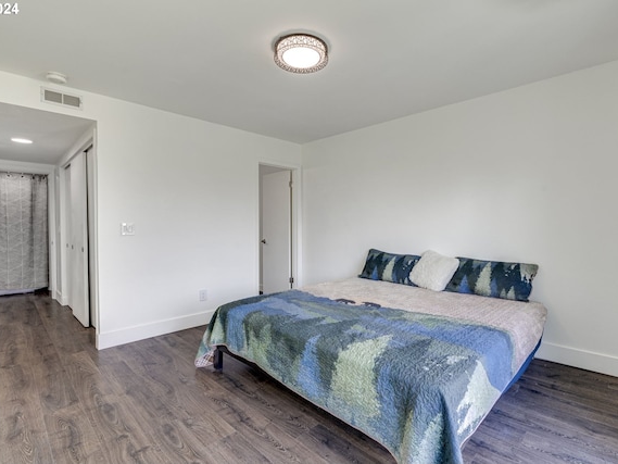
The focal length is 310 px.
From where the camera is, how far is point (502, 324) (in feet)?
6.44

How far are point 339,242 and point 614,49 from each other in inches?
121

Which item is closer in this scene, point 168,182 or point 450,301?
point 450,301

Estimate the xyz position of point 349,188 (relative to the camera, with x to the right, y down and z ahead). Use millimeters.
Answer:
(536, -574, 4139)

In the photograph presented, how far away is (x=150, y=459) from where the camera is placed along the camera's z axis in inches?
63.6

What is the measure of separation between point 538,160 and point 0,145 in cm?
585

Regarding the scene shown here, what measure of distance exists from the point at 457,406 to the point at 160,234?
3105 mm

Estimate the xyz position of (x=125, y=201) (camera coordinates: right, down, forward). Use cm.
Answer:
(-180, -30, 313)

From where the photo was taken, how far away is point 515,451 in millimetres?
1619

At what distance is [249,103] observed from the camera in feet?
10.2

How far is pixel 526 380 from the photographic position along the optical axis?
2346mm

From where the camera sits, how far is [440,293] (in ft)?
9.09

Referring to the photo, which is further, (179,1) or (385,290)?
(385,290)

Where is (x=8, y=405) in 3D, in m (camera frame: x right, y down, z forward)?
(-1.96, 1.13, 2.10)

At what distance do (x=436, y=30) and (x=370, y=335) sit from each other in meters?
1.89

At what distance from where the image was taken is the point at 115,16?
5.98 ft

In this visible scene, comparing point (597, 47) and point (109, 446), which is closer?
point (109, 446)

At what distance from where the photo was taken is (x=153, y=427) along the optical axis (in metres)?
1.87

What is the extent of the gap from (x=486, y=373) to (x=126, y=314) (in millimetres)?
3141

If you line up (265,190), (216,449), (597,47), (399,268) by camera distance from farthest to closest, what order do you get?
(265,190)
(399,268)
(597,47)
(216,449)

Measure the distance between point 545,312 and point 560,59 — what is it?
1.92 metres

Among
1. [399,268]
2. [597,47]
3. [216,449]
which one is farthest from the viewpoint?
[399,268]

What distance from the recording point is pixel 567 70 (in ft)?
7.97
